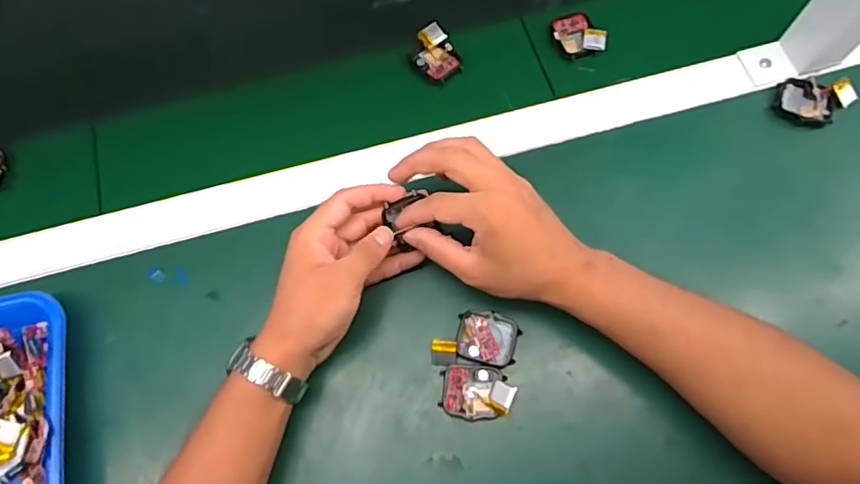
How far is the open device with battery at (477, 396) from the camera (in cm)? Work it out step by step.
Opposite edges: (442, 392), (516, 392)
True span ≈ 5.5 cm
Apparent span = 516 − 442 = 74 px
Focal length ≈ 570 px
Depth = focal length × true span / apparent span = 570 × 5.5 / 74 = 42.4 cm
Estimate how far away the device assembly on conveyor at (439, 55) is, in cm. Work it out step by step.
Opposite edges: (418, 31), (450, 76)
True span ≈ 5.1 cm
Apparent span = √((450 − 418)² + (76 − 31)²) = 55 px
Depth = focal length × true span / apparent span = 570 × 5.1 / 55 = 52.9 cm
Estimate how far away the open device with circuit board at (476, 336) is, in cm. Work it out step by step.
Opposite edges: (433, 338), (516, 342)
True span ≈ 6.3 cm
Apparent span = √((516 − 433)² + (342 − 338)²) = 83 px
Depth = focal length × true span / apparent span = 570 × 6.3 / 83 = 43.3 cm
